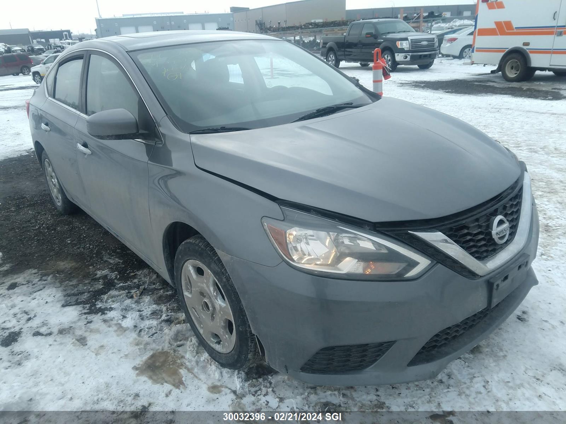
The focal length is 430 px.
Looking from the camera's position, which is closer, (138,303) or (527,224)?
(527,224)

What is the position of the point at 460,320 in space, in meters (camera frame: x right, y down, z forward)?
(0.71, 0.44, 1.73)

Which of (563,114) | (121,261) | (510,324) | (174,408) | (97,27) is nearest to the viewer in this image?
(174,408)

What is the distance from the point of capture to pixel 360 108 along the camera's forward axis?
2736 mm

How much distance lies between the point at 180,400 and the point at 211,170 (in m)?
1.10

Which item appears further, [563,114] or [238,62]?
[563,114]

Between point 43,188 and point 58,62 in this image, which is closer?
point 58,62

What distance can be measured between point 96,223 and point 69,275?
3.48 feet

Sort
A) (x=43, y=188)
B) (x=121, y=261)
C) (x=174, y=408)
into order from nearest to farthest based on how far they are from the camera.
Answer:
1. (x=174, y=408)
2. (x=121, y=261)
3. (x=43, y=188)

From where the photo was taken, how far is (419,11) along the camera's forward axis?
131 ft

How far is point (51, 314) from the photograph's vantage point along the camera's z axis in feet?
9.17

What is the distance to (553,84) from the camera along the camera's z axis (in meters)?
10.8

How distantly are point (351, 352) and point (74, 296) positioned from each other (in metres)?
2.14

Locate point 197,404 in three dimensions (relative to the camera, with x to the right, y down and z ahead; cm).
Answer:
(-40, 91, 203)

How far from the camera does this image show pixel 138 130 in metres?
2.38

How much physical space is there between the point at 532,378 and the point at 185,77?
2.45 metres

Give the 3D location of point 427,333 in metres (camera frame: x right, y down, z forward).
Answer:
(0.56, 0.47, 1.68)

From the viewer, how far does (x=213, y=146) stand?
2104 millimetres

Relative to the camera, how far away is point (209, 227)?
1.91 m

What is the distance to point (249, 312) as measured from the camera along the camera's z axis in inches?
71.7

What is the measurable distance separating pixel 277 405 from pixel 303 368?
351 mm

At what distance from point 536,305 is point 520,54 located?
10.9 meters

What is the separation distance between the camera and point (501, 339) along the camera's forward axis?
2.29 metres
